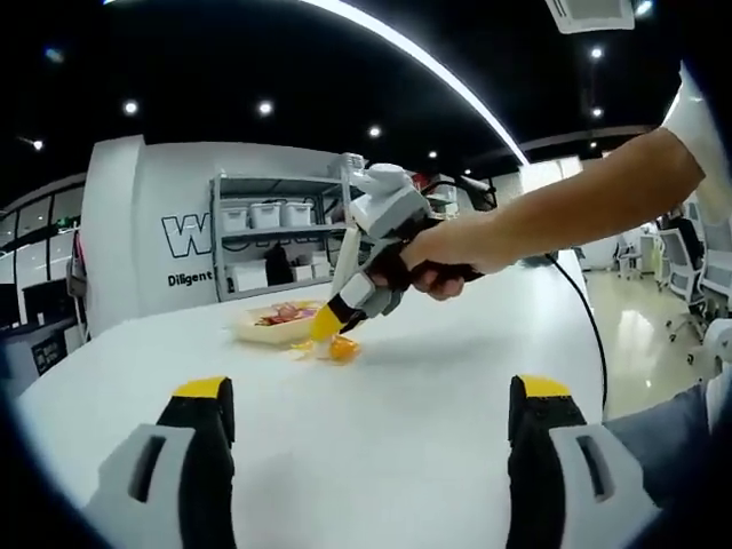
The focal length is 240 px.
Query: Tell me: the shallow tray at (246, 329) or the white table at (458, 378), which is nearer the camera? Answer in JSON.
Result: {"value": "white table"}
Query: Looking at this photo, what's the depth of the spot at (416, 415) in meters? Answer in JSON.
Result: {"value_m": 0.14}
Query: Ranking the spot at (238, 164) and the spot at (437, 205) by distance from the camera, which comes out farther? Answer in JSON.
Result: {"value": "spot at (437, 205)"}
